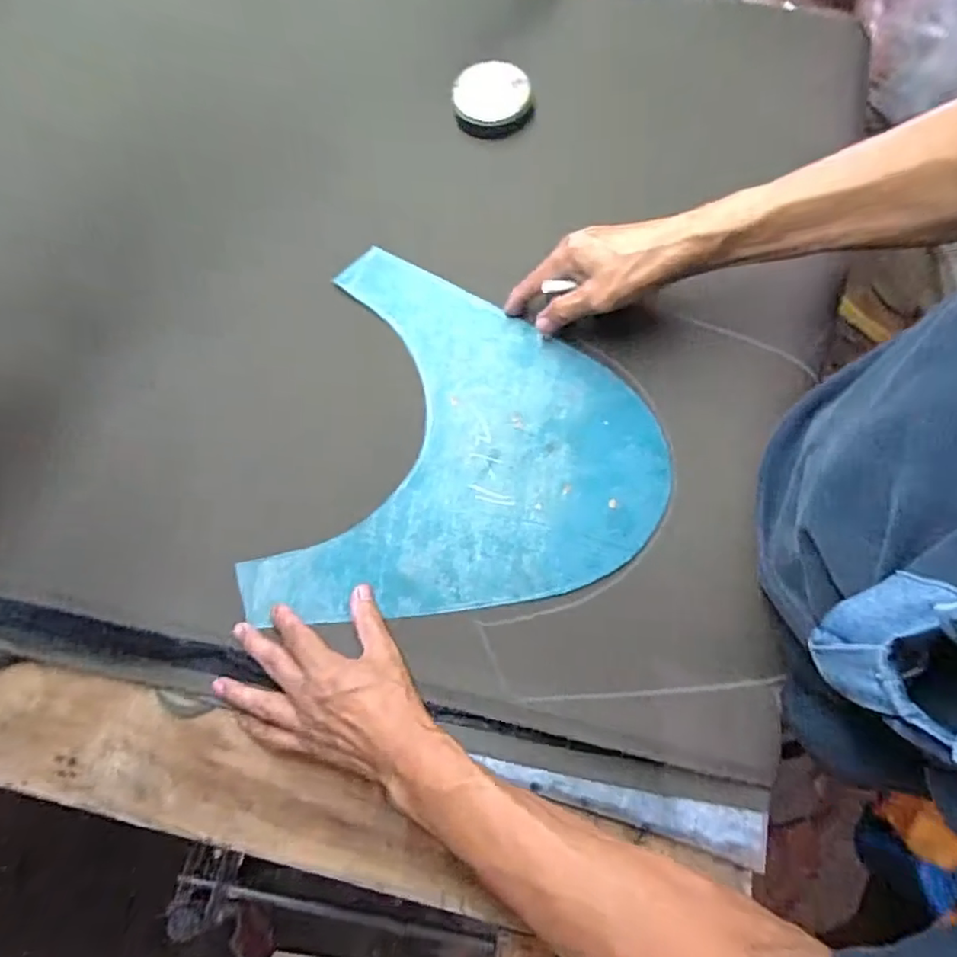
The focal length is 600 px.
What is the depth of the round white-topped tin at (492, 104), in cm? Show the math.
Edge pixels: (451, 98), (533, 98)
Real span ~ 8.2 cm
Apparent span = 533 - 451 = 82 px
Distance = focal length * real span / apparent span = 600 * 8.2 / 82 = 60.0 cm
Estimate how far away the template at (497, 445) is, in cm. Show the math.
Edge pixels: (239, 564), (629, 561)
Real span ~ 32.4 cm
Apparent span = sqrt((629 - 239)**2 + (564 - 561)**2) = 390 px
Distance = focal length * real span / apparent span = 600 * 32.4 / 390 = 49.8 cm
